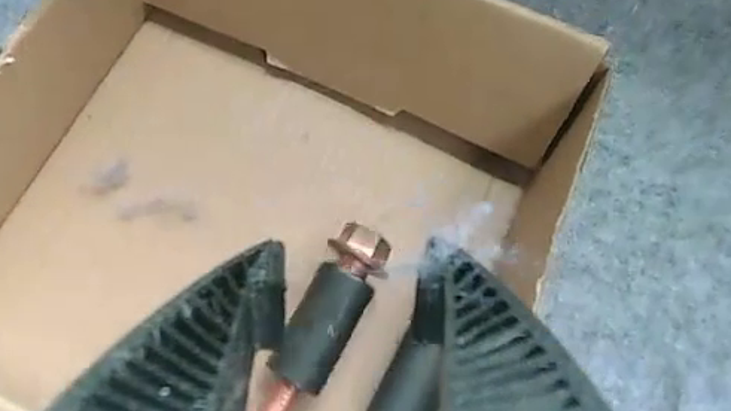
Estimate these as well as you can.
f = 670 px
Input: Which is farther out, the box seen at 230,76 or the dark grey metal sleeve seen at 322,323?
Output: The box.
